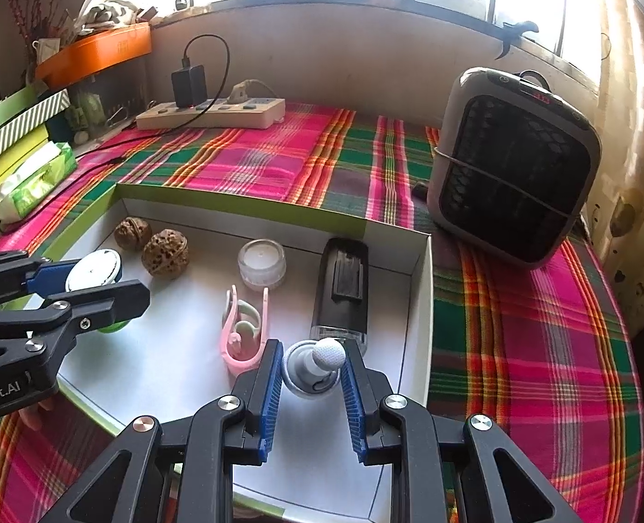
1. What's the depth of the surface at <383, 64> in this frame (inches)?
Roughly 14.9 inches.
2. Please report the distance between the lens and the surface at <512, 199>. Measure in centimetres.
Roughly 15.6 centimetres.
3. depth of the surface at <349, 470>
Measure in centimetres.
Roughly 9.8 centimetres.
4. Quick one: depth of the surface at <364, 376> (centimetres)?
Roughly 9.1 centimetres.
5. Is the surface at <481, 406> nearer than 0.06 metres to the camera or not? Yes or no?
No.
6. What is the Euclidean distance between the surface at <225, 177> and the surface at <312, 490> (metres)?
Roughly 0.251 metres.
